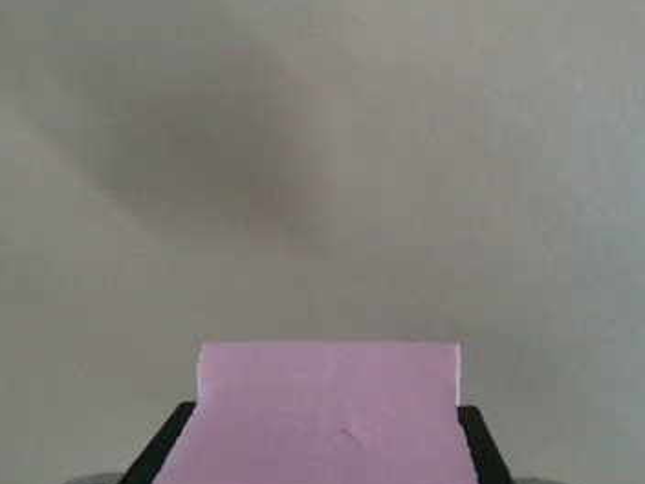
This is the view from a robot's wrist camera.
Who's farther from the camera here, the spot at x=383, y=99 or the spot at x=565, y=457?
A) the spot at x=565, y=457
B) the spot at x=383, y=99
A) the spot at x=565, y=457
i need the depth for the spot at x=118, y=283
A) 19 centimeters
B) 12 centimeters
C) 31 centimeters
C) 31 centimeters
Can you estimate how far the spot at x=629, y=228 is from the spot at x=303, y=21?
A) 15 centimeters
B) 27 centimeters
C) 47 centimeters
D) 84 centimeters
A) 15 centimeters
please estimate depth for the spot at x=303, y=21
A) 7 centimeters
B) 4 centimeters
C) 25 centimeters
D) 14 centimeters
C) 25 centimeters
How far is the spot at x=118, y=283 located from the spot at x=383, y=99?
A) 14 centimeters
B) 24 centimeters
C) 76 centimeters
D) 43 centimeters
A) 14 centimeters
